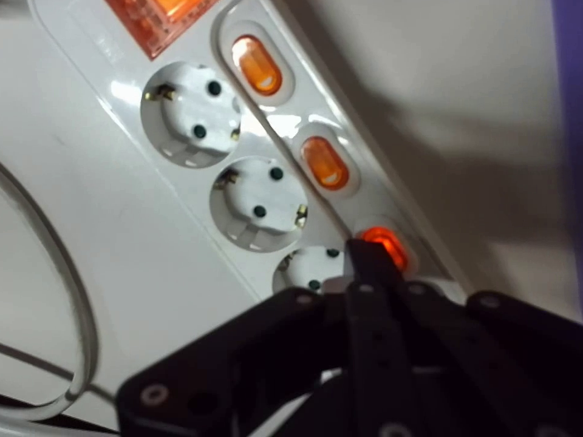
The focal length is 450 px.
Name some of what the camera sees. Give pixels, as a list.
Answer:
- cord [287,154]

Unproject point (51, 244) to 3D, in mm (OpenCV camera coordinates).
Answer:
(-130, 14, 242)

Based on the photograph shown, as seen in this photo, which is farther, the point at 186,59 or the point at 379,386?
the point at 186,59

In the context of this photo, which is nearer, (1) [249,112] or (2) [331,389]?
(2) [331,389]

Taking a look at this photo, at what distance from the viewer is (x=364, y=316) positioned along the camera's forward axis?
10.7cm

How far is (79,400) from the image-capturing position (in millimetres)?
290

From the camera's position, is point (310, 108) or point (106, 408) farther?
point (310, 108)

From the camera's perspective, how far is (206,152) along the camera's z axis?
186 millimetres

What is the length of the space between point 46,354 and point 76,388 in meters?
0.03

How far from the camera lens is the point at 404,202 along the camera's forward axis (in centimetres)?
17.3

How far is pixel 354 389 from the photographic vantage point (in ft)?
0.26

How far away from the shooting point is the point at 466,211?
0.654ft

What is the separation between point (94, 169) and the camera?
8.83 inches

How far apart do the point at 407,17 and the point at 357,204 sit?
0.248 ft

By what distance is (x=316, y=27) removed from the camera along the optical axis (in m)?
0.18

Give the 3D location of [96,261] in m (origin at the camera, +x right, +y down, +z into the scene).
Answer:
(-0.108, 0.024, 0.245)

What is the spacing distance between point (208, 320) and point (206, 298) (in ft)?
0.05

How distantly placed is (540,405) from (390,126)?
0.445 ft
